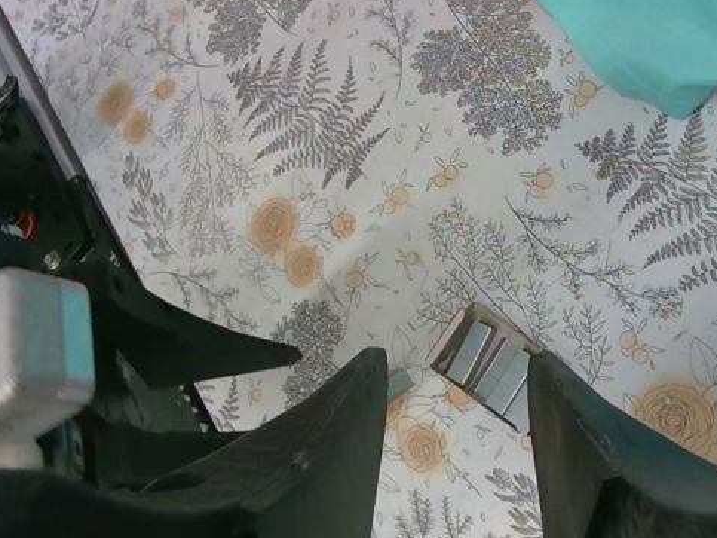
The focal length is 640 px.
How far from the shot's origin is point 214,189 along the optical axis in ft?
1.637

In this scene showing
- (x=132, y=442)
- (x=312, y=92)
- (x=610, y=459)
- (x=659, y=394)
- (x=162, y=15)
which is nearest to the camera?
(x=610, y=459)

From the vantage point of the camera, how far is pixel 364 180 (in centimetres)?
43.1

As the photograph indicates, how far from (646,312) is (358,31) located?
28.1 centimetres

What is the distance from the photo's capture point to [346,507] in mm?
98

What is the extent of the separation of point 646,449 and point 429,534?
0.995 feet

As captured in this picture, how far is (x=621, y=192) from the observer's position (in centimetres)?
34.1

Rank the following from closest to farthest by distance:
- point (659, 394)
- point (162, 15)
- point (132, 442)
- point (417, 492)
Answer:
point (132, 442)
point (659, 394)
point (417, 492)
point (162, 15)

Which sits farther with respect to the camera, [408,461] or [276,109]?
[276,109]

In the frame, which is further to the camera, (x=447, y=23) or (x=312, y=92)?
(x=312, y=92)

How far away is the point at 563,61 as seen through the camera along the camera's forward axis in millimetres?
376

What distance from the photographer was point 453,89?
0.411 metres

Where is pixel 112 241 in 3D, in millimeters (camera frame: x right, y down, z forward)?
(-192, -21, 544)

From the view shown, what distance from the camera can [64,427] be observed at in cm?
23.5

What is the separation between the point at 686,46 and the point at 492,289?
0.165m

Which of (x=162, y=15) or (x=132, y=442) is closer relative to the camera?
(x=132, y=442)

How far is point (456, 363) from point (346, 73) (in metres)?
0.223

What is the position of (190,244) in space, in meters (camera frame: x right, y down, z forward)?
(-0.121, -0.018, 0.498)

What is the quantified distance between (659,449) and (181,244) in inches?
17.98

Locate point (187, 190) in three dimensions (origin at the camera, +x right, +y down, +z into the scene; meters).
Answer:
(-0.126, -0.059, 0.513)

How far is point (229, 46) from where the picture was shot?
1.722ft

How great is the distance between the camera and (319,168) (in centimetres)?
45.3

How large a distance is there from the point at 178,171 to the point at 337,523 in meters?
0.464
